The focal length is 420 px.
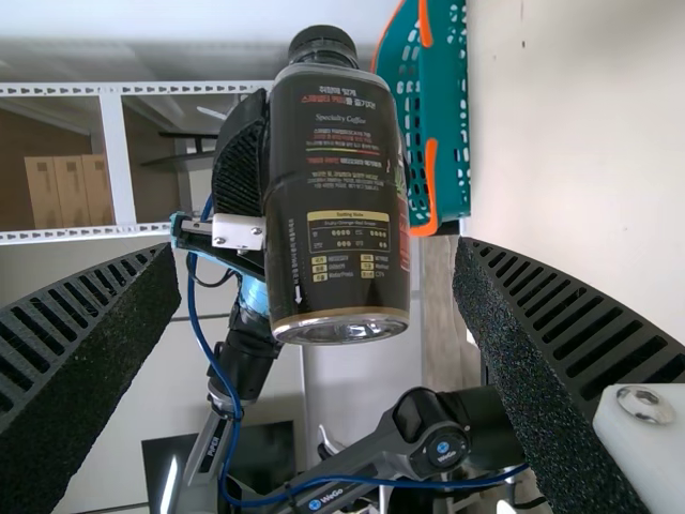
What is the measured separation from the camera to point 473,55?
563 millimetres

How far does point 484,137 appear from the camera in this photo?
0.554m

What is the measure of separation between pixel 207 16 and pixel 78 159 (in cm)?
52.8

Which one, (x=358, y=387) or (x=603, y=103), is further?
(x=358, y=387)

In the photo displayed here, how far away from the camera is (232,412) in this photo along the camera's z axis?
496 mm

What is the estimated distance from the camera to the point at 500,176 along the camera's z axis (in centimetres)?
52.4

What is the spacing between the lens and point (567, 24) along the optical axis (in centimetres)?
38.7

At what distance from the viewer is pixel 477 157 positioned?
0.578 metres

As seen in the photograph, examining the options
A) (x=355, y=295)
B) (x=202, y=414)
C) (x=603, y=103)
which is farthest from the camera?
(x=202, y=414)

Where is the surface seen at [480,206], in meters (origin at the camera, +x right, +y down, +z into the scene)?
(0.189, -0.070, 0.583)

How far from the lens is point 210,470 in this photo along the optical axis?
468mm

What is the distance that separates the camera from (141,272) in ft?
0.322

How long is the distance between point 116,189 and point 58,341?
3.971 ft

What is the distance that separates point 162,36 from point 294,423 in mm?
2486

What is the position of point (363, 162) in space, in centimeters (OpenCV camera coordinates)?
(0.8, -4.0, 18.0)

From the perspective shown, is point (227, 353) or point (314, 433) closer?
point (227, 353)

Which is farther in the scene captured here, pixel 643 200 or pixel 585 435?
pixel 643 200

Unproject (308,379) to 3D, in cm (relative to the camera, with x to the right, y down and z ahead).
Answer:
(-24.5, 86.5, 295.9)

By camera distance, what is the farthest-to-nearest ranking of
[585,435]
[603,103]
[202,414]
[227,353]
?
[202,414]
[227,353]
[603,103]
[585,435]

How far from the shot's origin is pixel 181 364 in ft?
9.165

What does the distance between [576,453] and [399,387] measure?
3.204 m

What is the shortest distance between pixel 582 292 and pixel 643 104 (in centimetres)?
32.0

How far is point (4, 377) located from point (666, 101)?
1.289 feet
